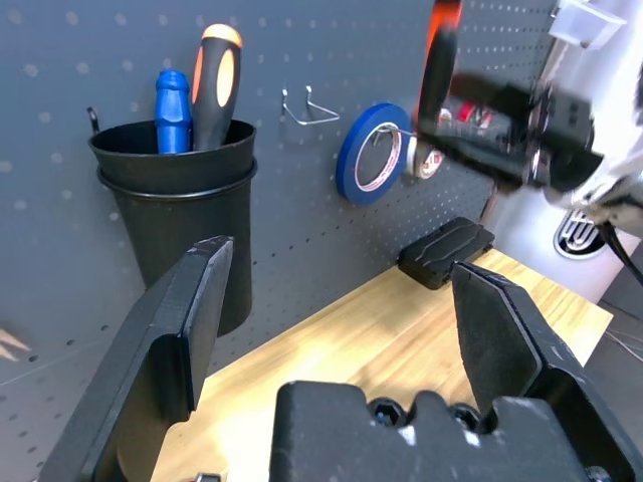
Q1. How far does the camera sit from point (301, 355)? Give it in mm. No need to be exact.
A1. 493

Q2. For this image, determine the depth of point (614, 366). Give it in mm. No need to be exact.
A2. 1231

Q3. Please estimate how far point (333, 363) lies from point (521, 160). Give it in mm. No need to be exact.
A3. 311

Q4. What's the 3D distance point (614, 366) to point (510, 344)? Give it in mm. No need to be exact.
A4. 1496

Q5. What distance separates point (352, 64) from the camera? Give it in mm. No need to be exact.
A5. 373

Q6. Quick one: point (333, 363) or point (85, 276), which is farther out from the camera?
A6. point (333, 363)

